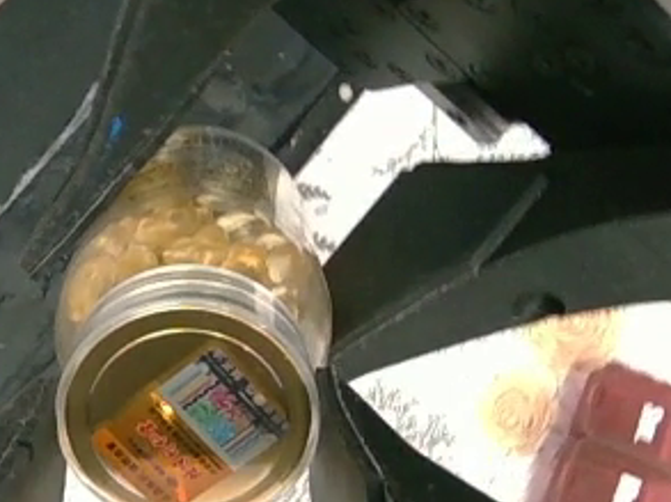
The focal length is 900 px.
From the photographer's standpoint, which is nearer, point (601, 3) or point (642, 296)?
point (601, 3)

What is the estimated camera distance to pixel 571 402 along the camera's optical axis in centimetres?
33.8

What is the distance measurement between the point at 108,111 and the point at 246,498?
70 millimetres

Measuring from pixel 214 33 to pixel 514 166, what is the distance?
6.4 cm

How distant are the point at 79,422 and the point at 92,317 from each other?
0.02 meters

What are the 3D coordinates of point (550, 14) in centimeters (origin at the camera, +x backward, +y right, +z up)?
(-13.3, 2.9, 3.3)

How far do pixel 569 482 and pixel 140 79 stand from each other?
220 millimetres

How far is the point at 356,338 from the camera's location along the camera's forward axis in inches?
6.88

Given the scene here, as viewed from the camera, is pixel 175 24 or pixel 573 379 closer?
pixel 175 24

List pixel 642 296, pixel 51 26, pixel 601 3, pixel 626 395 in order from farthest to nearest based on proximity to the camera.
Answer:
pixel 51 26 > pixel 626 395 > pixel 642 296 > pixel 601 3

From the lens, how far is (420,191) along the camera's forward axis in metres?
0.20

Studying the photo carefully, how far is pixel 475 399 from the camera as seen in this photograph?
33.2cm

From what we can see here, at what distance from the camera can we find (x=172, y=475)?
13.5cm

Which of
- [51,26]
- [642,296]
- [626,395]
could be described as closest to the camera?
[642,296]

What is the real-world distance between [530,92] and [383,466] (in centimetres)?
7.7

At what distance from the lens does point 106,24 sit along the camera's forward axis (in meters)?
0.34

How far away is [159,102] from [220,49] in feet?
0.05

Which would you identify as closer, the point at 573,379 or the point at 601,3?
the point at 601,3

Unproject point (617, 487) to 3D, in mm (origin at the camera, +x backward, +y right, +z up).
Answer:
(-309, 91, -78)

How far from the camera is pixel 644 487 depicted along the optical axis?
0.31m

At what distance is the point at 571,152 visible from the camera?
0.16 metres

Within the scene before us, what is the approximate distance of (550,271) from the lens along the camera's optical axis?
15.4 cm

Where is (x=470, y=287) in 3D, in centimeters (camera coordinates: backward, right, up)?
(-16.1, 2.3, -0.6)
